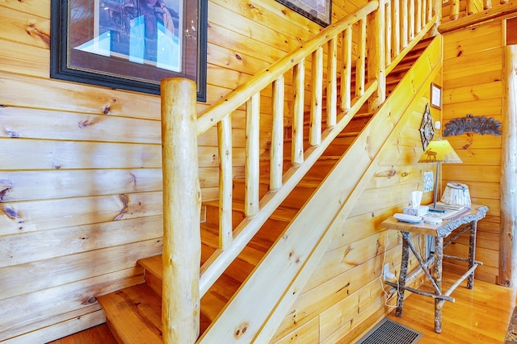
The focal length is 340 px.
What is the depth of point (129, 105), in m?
2.523
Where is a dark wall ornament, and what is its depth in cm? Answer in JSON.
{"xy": [472, 126], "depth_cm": 385.3}
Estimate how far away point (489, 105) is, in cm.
376.2
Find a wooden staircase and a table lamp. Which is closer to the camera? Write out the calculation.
Wooden staircase: pixel (146, 295), depth: about 242.6 cm
Table lamp: pixel (439, 157), depth: about 300.6 cm
Compare the depths: 242.6 < 300.6
Closer to the camera: wooden staircase
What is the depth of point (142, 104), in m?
2.588
